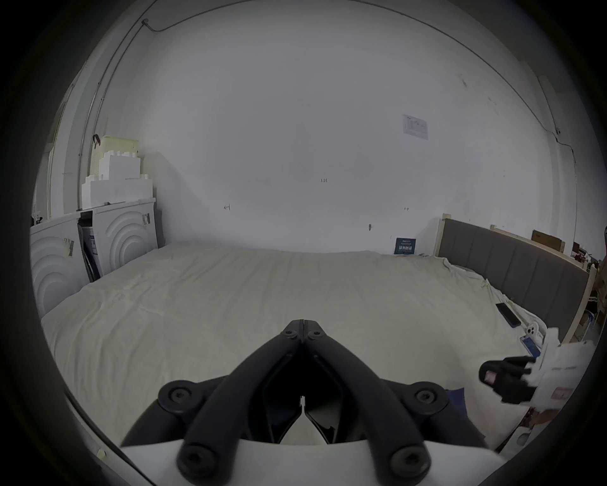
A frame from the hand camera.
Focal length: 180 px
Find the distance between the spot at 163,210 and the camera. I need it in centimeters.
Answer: Estimated at 114.3 cm.
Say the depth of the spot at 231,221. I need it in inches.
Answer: Around 45.8 in.
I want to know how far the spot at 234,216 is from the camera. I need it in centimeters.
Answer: 115.6 cm, roughly.
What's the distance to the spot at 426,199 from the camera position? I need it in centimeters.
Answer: I'd say 110.7 cm.
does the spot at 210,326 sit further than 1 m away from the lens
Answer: No
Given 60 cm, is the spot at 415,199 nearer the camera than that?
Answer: No
